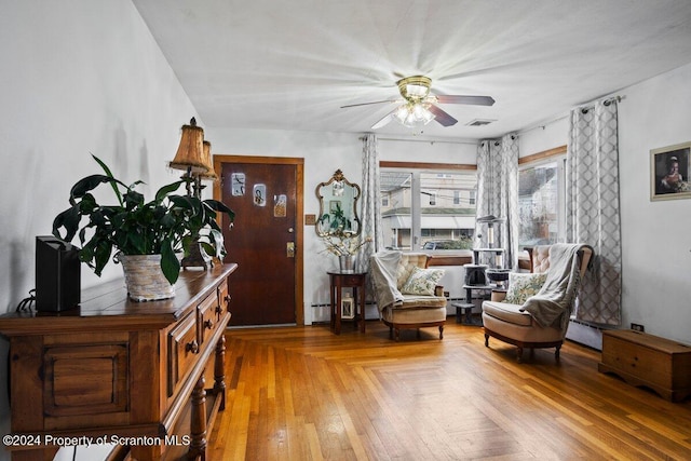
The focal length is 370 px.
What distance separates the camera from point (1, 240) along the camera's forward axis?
104 cm

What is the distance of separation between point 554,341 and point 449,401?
4.84 feet

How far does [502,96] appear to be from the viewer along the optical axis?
3.65 m

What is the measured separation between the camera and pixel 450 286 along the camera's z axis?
5258 millimetres

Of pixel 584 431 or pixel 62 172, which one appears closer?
pixel 62 172

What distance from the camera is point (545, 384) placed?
2.91 m

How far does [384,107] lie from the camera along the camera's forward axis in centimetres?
396

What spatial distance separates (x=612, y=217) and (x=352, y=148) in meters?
3.04

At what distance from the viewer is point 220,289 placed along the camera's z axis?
2068mm

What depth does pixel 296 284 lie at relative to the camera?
4.83 m

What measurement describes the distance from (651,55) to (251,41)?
9.89 ft

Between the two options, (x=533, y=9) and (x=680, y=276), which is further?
(x=680, y=276)

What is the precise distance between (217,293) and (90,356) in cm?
100

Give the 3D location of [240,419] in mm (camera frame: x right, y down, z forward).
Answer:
(-681, 1222, 2379)

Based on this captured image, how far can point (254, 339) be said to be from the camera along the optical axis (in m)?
4.19

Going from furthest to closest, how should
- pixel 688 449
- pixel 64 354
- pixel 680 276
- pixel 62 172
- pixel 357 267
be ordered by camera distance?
pixel 357 267 > pixel 680 276 > pixel 688 449 > pixel 62 172 > pixel 64 354

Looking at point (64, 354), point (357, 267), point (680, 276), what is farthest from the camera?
point (357, 267)

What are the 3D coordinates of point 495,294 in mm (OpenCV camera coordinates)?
(1680, 716, 4133)

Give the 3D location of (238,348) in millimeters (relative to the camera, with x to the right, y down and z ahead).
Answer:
(-1133, 1241, 3879)

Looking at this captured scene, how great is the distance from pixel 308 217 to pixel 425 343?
213 cm

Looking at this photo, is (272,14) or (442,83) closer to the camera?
(272,14)

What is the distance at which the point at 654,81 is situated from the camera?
3229 millimetres

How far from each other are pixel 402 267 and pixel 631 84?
292 cm
